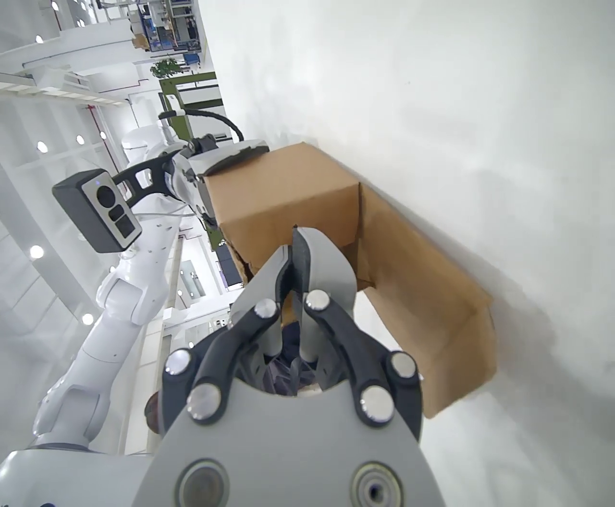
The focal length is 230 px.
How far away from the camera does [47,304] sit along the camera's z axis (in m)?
3.662

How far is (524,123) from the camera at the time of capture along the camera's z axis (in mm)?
52

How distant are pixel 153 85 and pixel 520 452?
307.48 inches

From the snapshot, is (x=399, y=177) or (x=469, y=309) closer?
(x=469, y=309)

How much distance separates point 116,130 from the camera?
20.095ft

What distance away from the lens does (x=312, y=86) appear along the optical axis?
0.478 feet

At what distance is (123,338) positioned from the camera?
44.6cm

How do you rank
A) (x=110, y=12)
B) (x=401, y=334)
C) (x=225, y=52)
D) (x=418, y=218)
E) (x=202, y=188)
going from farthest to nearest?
(x=110, y=12) > (x=225, y=52) > (x=202, y=188) > (x=401, y=334) > (x=418, y=218)

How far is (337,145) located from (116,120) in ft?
27.802

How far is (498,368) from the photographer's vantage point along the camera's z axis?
80 millimetres

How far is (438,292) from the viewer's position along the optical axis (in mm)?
91

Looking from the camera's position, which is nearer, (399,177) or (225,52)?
(399,177)

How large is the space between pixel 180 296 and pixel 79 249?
252.0cm

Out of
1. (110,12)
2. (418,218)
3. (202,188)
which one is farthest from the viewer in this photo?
(110,12)

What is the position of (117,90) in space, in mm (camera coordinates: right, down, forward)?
(-4644, -3944, 5484)

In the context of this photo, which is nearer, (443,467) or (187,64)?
(443,467)

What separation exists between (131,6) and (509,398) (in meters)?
6.815

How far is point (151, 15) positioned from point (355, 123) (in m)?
6.197

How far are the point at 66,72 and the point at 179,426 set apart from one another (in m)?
6.891

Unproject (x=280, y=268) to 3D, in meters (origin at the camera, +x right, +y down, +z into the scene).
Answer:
(-0.009, 0.011, 0.107)

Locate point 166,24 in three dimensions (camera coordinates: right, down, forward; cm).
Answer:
(-246.2, -411.8, 391.7)

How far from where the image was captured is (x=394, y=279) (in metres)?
0.119

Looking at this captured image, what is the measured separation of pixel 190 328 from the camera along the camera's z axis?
6.039m
